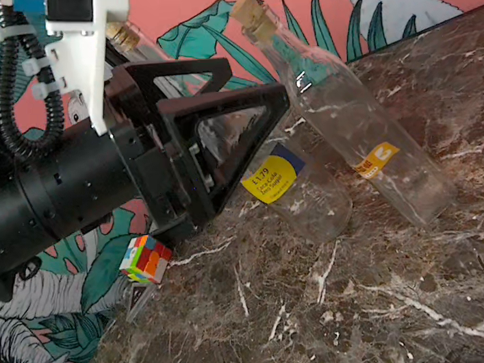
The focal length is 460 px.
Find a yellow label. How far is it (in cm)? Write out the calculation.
Pixel: (270, 177)
Endpoints: (255, 196), (294, 155)
Size in pixels = √((294 − 255)² + (196 − 155)²) = 57 px
Real size ≈ 5.8 cm
Distance = focal length × real size ÷ size in pixels = 460 × 5.8 ÷ 57 = 46.8 cm
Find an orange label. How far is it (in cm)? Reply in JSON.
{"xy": [377, 159], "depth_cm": 40.3}
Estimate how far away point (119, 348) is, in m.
0.74
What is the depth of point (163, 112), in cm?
25.7
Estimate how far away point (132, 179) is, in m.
0.25
